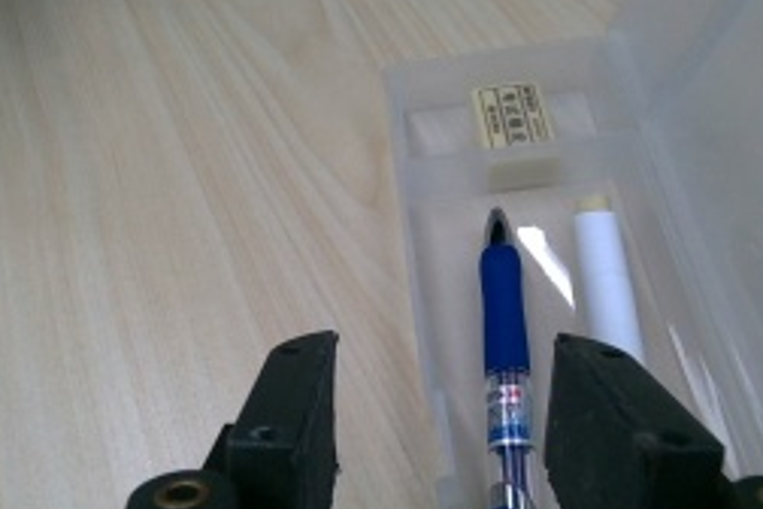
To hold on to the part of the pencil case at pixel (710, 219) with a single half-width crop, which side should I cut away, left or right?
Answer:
left
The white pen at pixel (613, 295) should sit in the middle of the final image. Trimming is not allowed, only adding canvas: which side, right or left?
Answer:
right
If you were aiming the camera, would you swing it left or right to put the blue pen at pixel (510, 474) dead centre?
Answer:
right
